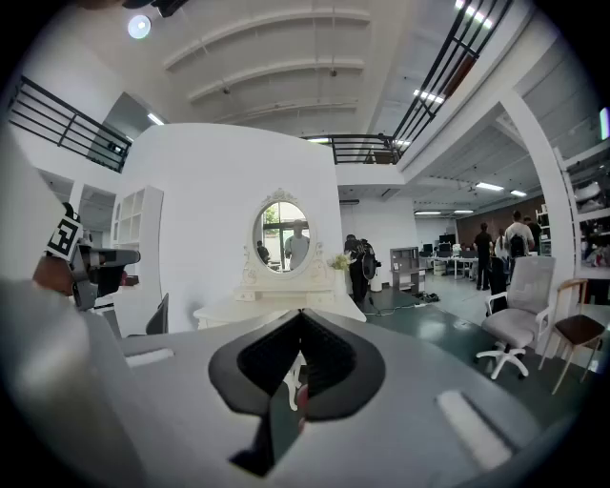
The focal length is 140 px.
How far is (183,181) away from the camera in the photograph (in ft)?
3.679

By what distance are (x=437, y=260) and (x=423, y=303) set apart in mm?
2538

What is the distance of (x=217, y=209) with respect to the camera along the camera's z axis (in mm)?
1120

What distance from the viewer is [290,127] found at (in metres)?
4.103

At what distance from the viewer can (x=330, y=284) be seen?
104.9 cm

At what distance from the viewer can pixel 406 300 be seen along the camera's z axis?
2570 millimetres

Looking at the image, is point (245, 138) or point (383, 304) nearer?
point (245, 138)

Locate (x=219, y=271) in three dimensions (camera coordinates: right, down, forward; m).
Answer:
(-0.691, 0.265, 1.096)

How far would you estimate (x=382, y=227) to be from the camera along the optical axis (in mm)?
3592

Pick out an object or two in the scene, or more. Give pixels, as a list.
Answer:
- table (275,308)

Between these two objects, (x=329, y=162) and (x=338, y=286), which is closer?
(x=338, y=286)

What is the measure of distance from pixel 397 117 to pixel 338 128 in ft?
6.372

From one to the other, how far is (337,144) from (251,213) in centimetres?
279.9

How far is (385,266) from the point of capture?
139.00 inches

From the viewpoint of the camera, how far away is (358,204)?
3667 mm

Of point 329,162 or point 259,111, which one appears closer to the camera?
point 329,162

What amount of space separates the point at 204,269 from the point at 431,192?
4.871m

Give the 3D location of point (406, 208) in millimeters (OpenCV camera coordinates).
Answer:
(2988, -898, 3583)
